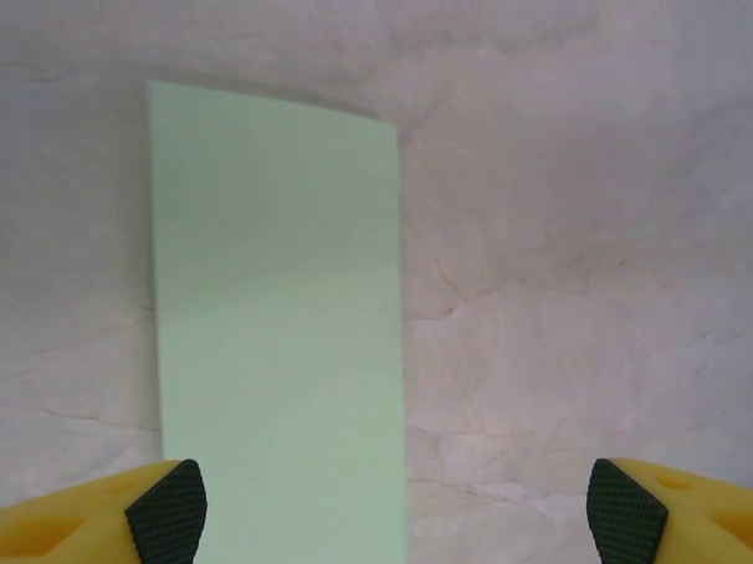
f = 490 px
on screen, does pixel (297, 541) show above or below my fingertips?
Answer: Below
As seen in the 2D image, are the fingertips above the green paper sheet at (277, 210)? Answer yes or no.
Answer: No
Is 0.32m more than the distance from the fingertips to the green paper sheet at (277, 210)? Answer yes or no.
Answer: Yes
